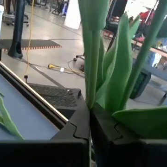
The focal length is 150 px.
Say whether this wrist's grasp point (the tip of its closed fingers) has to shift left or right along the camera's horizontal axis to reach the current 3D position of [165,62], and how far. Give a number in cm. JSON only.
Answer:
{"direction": "right", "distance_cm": 144.8}

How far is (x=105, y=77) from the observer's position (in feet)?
0.401

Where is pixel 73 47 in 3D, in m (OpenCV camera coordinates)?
(-0.303, -1.013, 4.211)

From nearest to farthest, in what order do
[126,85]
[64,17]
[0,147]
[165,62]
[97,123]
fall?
[0,147]
[97,123]
[126,85]
[165,62]
[64,17]

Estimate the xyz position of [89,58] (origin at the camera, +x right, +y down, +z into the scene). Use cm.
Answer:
(0.3, -1.5, 9.4)

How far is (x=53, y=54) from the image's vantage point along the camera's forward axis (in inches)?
135.19

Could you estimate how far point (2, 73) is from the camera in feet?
1.655

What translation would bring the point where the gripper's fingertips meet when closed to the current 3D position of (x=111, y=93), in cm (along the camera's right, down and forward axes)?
(1.7, -1.2, 0.8)

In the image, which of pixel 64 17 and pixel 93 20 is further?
pixel 64 17

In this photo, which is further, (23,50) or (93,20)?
(23,50)

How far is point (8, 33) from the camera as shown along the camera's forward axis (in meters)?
3.738

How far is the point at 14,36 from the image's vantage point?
2642 millimetres

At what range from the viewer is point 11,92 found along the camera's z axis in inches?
17.54

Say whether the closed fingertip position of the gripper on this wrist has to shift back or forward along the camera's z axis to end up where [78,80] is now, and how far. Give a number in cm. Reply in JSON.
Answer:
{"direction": "forward", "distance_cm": 260.2}

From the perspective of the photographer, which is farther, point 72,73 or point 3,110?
point 72,73

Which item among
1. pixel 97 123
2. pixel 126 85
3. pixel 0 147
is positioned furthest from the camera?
pixel 126 85

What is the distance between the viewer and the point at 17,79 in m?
0.489

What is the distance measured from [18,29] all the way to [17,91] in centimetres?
252.8

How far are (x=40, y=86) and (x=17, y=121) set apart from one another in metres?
0.688

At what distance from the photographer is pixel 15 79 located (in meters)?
0.487

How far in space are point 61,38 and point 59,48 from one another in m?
0.704

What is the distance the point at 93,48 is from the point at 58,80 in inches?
94.03

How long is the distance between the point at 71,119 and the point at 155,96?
3404 mm

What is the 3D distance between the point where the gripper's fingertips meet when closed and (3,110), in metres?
0.285

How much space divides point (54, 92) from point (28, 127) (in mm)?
668

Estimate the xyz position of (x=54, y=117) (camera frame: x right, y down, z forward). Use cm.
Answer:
(-7.7, 9.1, 39.3)

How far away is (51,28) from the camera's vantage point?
194.52 inches
